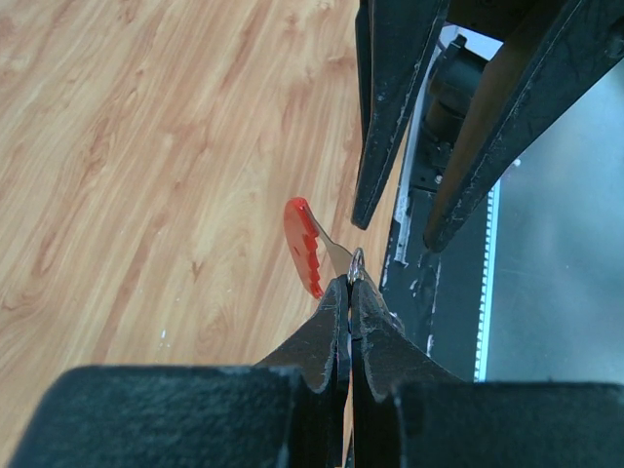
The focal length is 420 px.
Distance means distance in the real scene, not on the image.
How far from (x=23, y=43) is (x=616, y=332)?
837mm

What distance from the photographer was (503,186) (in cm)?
53.2

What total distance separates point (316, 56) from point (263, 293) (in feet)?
1.172

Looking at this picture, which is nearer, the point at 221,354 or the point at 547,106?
the point at 547,106

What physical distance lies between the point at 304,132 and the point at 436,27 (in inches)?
18.53

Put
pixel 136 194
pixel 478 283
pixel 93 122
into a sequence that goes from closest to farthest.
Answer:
1. pixel 478 283
2. pixel 136 194
3. pixel 93 122

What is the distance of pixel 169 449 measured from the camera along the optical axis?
31 millimetres

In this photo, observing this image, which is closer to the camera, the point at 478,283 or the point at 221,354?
the point at 221,354

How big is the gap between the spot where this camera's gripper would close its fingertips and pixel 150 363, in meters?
0.358

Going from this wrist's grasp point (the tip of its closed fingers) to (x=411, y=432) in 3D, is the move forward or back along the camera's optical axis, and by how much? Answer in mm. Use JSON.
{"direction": "back", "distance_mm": 114}

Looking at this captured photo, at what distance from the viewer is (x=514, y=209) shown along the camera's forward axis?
520 mm

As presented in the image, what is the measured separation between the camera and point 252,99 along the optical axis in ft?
1.888

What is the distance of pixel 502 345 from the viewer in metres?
0.451

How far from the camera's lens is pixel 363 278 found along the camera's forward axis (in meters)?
0.143

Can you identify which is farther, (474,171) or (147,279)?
(147,279)

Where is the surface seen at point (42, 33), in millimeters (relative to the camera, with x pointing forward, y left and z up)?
(605, 361, 270)

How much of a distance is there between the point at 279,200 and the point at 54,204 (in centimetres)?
25.3

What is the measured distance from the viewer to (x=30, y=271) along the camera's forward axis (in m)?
0.474

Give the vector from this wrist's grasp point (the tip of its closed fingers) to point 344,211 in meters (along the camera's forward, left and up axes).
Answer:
(0.366, -0.027, 0.047)

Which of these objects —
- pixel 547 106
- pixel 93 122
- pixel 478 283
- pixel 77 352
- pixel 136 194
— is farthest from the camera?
pixel 93 122

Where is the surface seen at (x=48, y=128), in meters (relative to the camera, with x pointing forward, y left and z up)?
(0.546, 0.320, 0.129)

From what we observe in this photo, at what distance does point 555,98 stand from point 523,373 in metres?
0.426

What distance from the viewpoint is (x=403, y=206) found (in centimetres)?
52.0

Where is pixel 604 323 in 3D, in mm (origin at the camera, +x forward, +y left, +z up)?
(463, -347, -106)

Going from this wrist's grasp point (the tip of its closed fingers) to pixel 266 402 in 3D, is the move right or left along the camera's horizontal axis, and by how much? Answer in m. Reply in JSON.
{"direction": "left", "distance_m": 0.017}

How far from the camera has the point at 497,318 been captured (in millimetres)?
463

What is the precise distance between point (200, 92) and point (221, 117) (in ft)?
0.166
